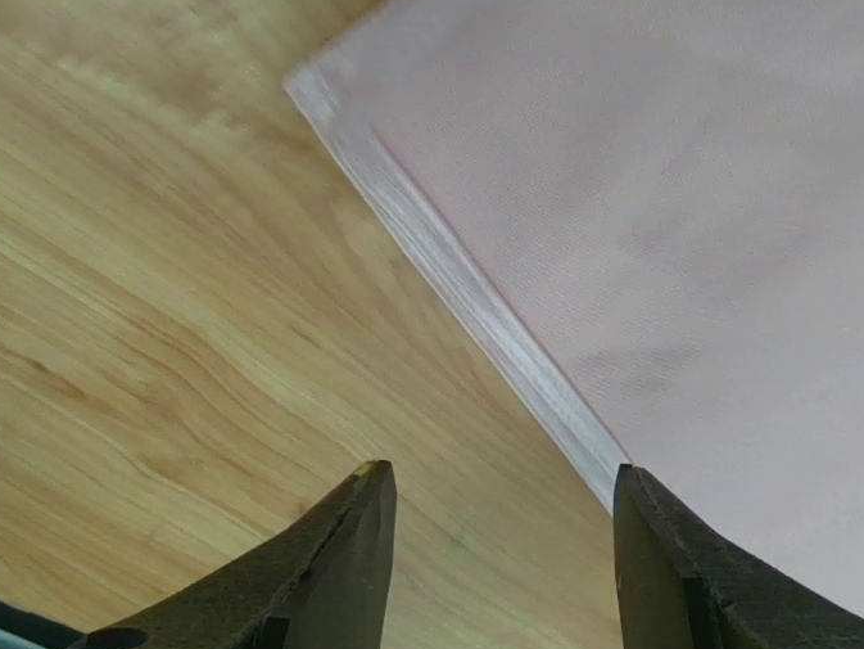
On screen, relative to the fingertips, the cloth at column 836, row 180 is higher.
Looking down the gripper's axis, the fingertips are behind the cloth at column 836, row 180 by 6.9 cm.
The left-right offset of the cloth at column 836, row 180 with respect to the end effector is 7.2 cm right.
